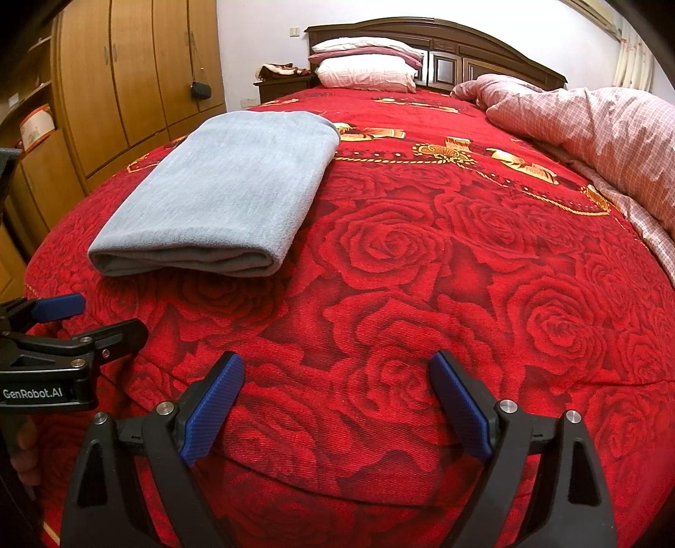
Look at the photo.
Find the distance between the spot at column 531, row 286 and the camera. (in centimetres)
The spot at column 531, row 286 sits about 12.3 cm away.

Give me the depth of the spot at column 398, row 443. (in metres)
It's 0.081 m away.

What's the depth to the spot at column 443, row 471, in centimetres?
I'd estimate 7.1 cm.

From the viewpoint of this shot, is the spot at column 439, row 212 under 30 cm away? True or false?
True

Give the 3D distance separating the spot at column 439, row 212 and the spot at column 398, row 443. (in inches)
Best guess: 6.0 in.

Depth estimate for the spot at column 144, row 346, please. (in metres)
Roughly 0.106 m.

